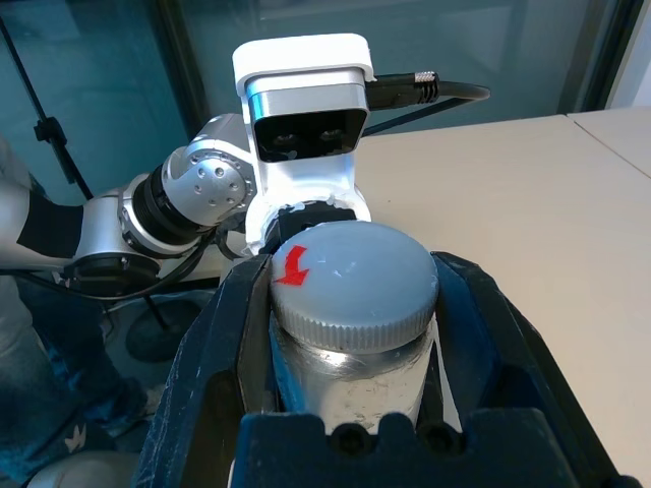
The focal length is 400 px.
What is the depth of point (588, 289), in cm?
41.2
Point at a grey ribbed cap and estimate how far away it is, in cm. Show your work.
Location: (356, 276)
Endpoints: (271, 287), (437, 287)
Span in pixels = 437 - 271 = 166 px
Physical span ~ 4.8 cm
Distance from the camera = focal length * physical span / span in pixels = 400 * 4.8 / 166 = 11.6 cm
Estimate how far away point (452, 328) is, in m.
0.107
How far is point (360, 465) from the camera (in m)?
0.057
